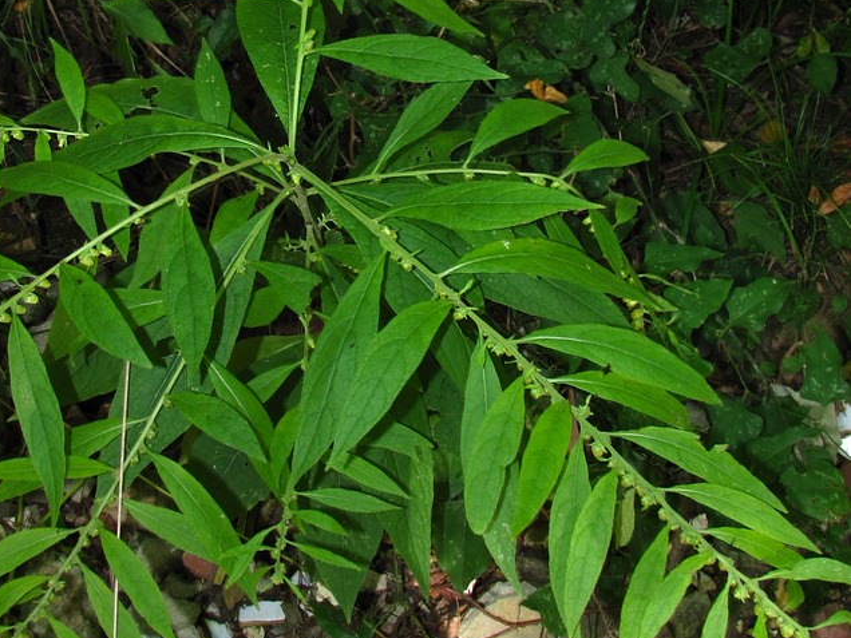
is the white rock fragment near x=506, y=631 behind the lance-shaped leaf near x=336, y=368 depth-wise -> Yes
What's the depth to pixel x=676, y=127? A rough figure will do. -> Roughly 45 inches
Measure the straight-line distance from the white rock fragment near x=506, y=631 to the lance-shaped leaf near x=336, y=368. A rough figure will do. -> Roughly 15 inches
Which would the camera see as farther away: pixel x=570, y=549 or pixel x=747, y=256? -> Pixel x=747, y=256
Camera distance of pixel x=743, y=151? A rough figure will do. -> Roughly 45 inches
